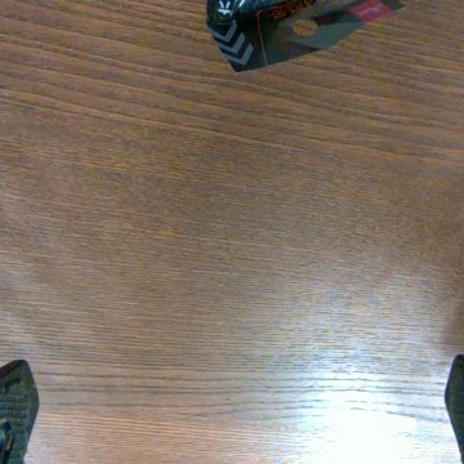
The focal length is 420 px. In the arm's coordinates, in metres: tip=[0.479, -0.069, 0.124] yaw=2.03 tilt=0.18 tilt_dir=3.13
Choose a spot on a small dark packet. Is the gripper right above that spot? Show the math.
Small dark packet: at (259, 40)
Spot straight below the gripper: (223, 223)
Offset right in the image ≈ 0.015 m
Offset up in the image ≈ 0.085 m
Image right, in the arm's axes = (cos(yaw), sin(yaw)) = (cos(2.03), sin(2.03)) = (-0.443, 0.896)
Image up, in the arm's axes = (-sin(yaw), cos(yaw)) = (-0.896, -0.443)
Move = offset right × image right + offset up × image up = 0.015 × (-0.443, 0.896) + 0.085 × (-0.896, -0.443) = (-0.083, -0.024) m
New position = tip + move = (0.479, -0.069) + (-0.083, -0.024) = (0.396, -0.093) m
Distance to move = √((-0.083)² + (-0.024)²) = 0.086 m
Lined up (within 0.02 m)? 0.086 ≥ 0.02, so no
